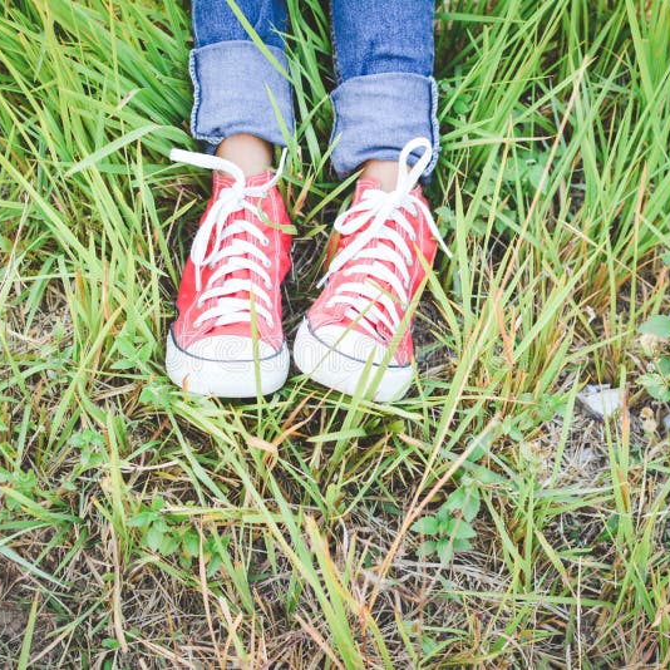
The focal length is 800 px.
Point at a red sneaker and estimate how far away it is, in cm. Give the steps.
Position in the image: (372, 289)
Edge pixels: (344, 392), (414, 141)
Apparent span = √((414 − 344)² + (392 − 141)²) = 261 px
True span ≈ 19.8 cm
Depth = focal length × true span / apparent span = 800 × 19.8 / 261 = 60.7 cm
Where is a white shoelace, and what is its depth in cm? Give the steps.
Position in the image: (377, 255)
Edge pixels: (359, 320), (414, 139)
Apparent span = √((414 − 359)² + (320 − 139)²) = 189 px
True span ≈ 14.5 cm
Depth = focal length × true span / apparent span = 800 × 14.5 / 189 = 61.4 cm
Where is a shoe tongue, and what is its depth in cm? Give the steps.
Position in the image: (388, 244)
Edge pixels: (370, 335), (375, 180)
Apparent span = √((375 − 370)² + (335 − 180)²) = 155 px
True span ≈ 12.2 cm
Depth = focal length × true span / apparent span = 800 × 12.2 / 155 = 63.0 cm
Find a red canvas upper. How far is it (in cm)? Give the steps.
Position in the image: (341, 276)
Edge pixels: (330, 343), (417, 186)
Apparent span = √((417 − 330)² + (343 − 186)²) = 179 px
True span ≈ 13.6 cm
Depth = focal length × true span / apparent span = 800 × 13.6 / 179 = 60.8 cm
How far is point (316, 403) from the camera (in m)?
0.610
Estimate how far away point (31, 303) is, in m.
0.618
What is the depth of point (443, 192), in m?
0.668
